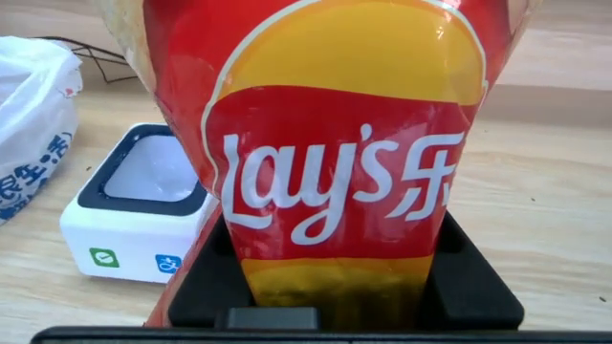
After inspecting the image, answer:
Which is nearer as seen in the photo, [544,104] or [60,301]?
[60,301]

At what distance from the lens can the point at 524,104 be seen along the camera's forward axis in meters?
0.482

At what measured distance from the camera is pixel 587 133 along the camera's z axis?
421 millimetres

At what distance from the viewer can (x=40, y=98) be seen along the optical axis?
0.934ft

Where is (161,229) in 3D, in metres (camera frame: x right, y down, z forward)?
(-0.089, 0.035, 0.194)

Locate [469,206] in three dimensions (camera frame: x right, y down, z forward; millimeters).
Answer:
(160, 32, 303)

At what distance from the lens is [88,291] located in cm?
22.2

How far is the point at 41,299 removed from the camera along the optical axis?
217 millimetres

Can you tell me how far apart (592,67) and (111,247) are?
2.242ft

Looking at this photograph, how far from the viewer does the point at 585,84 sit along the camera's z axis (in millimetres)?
510

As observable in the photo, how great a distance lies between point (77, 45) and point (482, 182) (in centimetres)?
71.2

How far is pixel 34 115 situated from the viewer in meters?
0.282

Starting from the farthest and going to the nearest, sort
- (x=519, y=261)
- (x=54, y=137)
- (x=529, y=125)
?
(x=529, y=125), (x=54, y=137), (x=519, y=261)

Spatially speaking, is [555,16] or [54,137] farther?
[555,16]

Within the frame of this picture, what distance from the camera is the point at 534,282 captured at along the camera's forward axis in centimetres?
23.9

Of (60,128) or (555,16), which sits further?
(555,16)

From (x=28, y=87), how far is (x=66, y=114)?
0.151ft

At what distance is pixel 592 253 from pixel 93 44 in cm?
78.4

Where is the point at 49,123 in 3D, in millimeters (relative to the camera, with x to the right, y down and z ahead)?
(-248, -49, 303)

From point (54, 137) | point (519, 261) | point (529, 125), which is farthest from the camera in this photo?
point (529, 125)

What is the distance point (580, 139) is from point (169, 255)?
50.4 cm

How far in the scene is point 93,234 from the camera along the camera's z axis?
20.0cm

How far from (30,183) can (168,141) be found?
162mm
